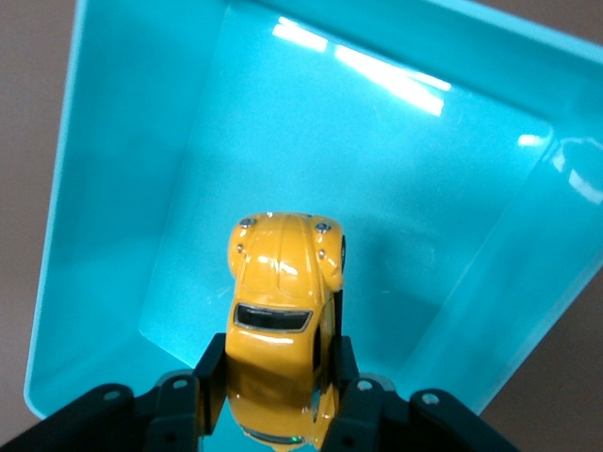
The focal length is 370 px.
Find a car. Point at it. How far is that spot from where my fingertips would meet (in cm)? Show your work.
Where the fingertips would meet: at (281, 368), depth ~ 16.4 cm
Car: at (283, 311), depth ~ 13.6 cm
Ahead = object depth - fingertip depth = 13.6 - 16.4 = -2.8 cm
Right of the fingertips ~ 0.2 cm
Down from the fingertips ~ -3.2 cm
Total distance = sqrt(ahead**2 + right**2 + down**2) = sqrt((-2.8)**2 + 0.2**2 + (-3.2)**2) = 4.3 cm
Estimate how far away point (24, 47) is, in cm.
31.1
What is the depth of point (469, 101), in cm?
21.6
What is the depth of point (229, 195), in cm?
28.5
